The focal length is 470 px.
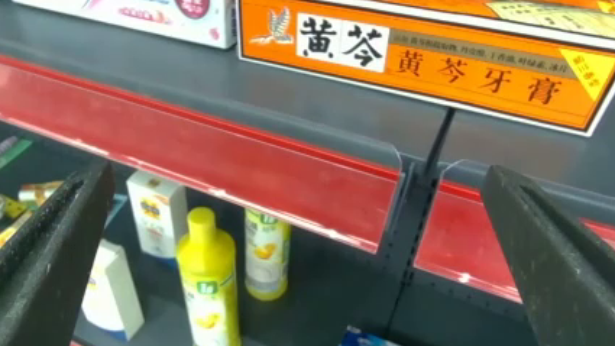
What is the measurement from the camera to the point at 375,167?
0.223 m

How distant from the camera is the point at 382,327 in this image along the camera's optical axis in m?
0.620

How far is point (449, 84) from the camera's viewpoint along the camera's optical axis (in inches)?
9.98

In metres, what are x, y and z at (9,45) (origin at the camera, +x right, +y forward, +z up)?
(-0.192, 0.295, 0.082)

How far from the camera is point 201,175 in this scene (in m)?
0.254

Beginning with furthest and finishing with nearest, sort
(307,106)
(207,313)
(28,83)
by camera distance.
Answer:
(207,313) > (28,83) > (307,106)

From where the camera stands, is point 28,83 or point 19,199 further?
point 19,199

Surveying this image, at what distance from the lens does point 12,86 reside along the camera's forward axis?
11.52 inches

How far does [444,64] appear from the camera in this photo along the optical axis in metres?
0.249

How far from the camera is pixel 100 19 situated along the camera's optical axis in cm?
33.3

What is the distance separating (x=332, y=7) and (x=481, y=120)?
95 millimetres

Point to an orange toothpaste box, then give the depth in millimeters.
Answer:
(434, 54), 248 millimeters

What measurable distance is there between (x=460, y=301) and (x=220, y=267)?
0.364 meters

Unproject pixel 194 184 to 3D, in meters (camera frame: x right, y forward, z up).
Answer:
(-0.062, 0.256, -0.007)

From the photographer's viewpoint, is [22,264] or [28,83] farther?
[28,83]

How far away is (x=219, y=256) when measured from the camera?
1.501 ft

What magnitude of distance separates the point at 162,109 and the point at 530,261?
0.201 m

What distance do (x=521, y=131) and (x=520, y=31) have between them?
0.156 ft
